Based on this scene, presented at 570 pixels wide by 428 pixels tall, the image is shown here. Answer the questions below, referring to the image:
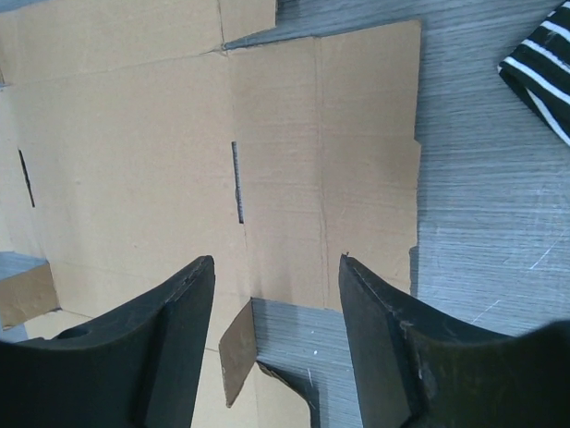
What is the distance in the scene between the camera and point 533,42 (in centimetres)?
16.7

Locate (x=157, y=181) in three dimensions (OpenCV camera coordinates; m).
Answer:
(-0.104, -0.026, 0.294)

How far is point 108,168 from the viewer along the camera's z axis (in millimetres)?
313

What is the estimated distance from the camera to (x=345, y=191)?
0.231 meters

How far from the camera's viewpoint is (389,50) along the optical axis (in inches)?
7.87

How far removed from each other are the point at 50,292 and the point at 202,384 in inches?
8.20

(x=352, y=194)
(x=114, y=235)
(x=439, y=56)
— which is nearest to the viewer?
(x=439, y=56)

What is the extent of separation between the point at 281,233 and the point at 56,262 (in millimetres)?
277

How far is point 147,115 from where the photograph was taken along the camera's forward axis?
28.0 cm

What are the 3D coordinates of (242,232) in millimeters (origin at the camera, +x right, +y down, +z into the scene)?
(-32, 14, 272)

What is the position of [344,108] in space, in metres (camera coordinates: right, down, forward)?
(0.035, -0.063, 0.218)

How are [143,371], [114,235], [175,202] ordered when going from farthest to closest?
[114,235], [175,202], [143,371]

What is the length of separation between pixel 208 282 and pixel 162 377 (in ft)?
0.181

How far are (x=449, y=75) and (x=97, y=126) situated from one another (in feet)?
0.891

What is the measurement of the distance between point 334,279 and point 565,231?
0.132 metres

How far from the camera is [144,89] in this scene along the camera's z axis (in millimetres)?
275

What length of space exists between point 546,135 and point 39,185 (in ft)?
1.379

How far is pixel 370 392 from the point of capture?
9.8 cm

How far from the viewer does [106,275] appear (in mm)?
353

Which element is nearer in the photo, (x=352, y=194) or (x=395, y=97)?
(x=395, y=97)

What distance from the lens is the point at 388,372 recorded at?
82mm

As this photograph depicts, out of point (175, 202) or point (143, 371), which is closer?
point (143, 371)

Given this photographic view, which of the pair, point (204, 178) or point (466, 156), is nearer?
point (466, 156)
